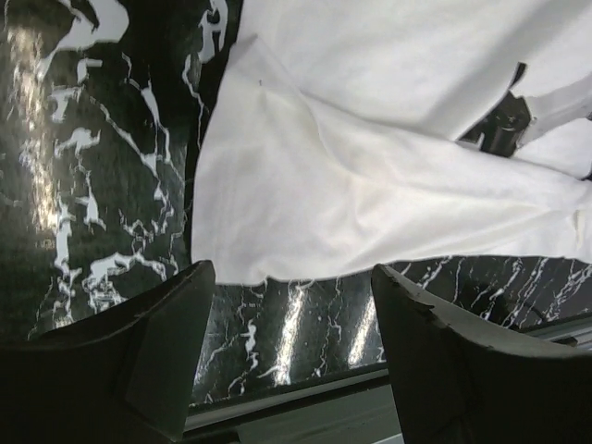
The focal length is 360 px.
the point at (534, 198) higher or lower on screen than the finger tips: higher
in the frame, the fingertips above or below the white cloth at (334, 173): below
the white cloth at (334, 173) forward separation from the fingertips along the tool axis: 0.10 metres
